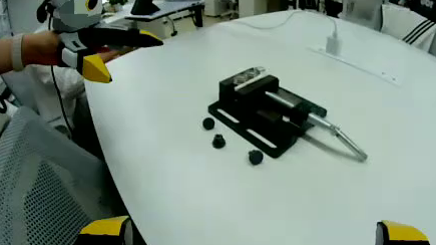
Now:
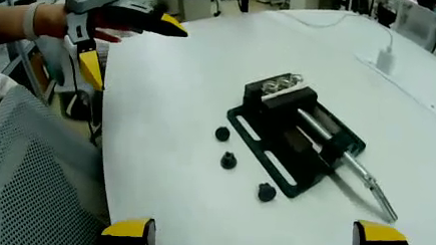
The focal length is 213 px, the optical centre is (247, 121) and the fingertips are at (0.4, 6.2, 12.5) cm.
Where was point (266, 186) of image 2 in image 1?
[254, 152]
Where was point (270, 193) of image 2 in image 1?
[258, 157]
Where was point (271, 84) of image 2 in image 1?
[240, 77]
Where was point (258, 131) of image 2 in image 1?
[236, 116]
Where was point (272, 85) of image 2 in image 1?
[241, 78]
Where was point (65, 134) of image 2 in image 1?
[70, 145]
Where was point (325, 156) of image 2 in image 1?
[294, 120]
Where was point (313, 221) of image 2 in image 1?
[297, 171]
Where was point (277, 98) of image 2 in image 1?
[247, 87]
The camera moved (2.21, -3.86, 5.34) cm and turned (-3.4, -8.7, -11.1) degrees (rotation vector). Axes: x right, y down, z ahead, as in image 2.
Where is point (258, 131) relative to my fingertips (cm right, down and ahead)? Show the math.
In image 1: (236, 116)
Lens distortion: small
Corrected for the turn = (236, 116) rotated by (3.4, 8.7, 11.1) degrees = (271, 104)
Disparity in y = 104 - 131 = -27 px
Pixels from centre = 104 - 121 = -17 px
Depth = (focal length · move down - pixels from centre · move ahead) / disparity = (213 · (-3.86) - (-17) · 5.34) / (-27) = (-822.18 - (-90.78)) / (-27) = -731.4 / (-27) = 27.1 cm
Right of the camera = (x - centre x) · depth / focal length = (258 - 247) · 27.1 / 213 = 1.4 cm
Down from the camera = (y - centre y) · depth / focal length = (131 - 121) · 27.1 / 213 = 1.3 cm
From the fingertips = (right, down, depth) - fingertips = (1.4, 1.3, 27.1) - (0.4, 6.2, 12.5) = (1.0, -4.9, 14.6) cm
Between the fingers? no
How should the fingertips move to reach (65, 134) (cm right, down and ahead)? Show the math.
In image 1: (70, 145)
Lens distortion: too large to triangulate
Estimated depth ≈ 19.5 cm
Right of the camera ≈ -23.0 cm
Down from the camera ≈ 1.5 cm
From the fingertips = (right, down, depth) - fingertips = (-23.0, 1.5, 19.5) - (0.4, 6.2, 12.5) = (-23.4, -4.7, 7.0) cm
Between the fingers? no
